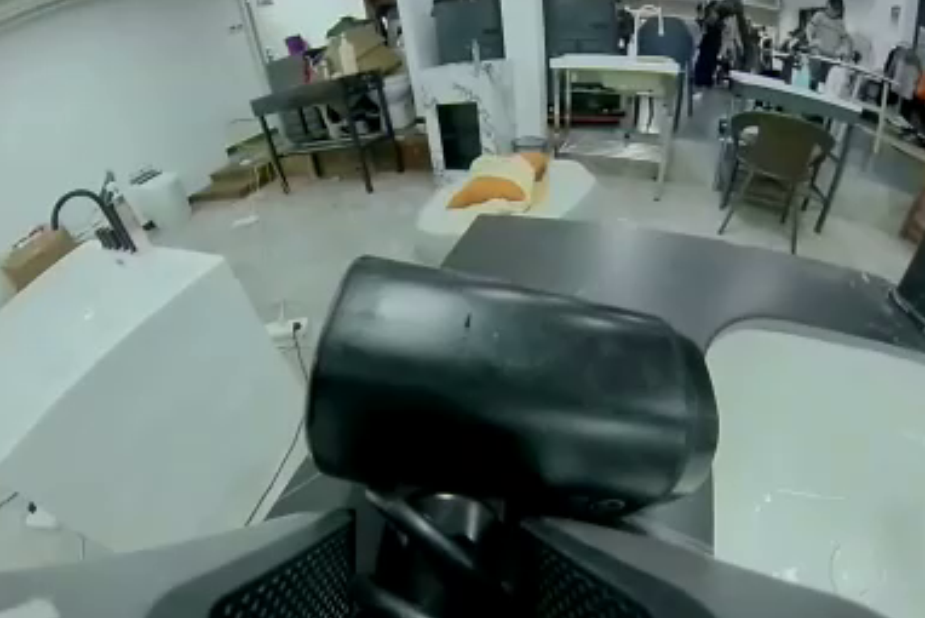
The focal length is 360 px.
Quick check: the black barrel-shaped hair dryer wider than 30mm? yes
